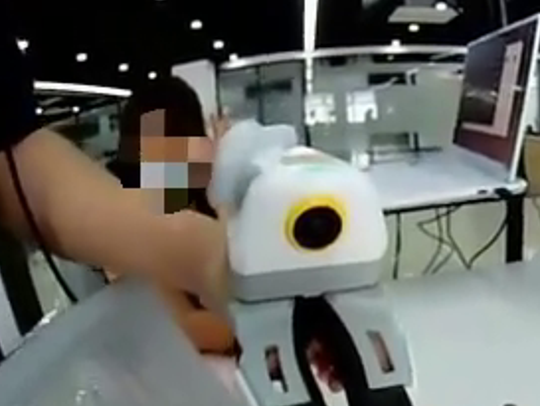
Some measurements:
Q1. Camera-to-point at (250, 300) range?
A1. 7.7 in

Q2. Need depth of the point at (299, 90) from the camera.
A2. 235.2 in

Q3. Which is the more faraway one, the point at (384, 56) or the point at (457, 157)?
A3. the point at (384, 56)

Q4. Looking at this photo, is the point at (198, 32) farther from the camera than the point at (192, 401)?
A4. yes

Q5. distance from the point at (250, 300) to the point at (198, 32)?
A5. 241.9 in

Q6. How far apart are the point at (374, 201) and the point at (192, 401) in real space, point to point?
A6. 9.0 in

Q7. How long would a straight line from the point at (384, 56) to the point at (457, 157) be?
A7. 216.9 in

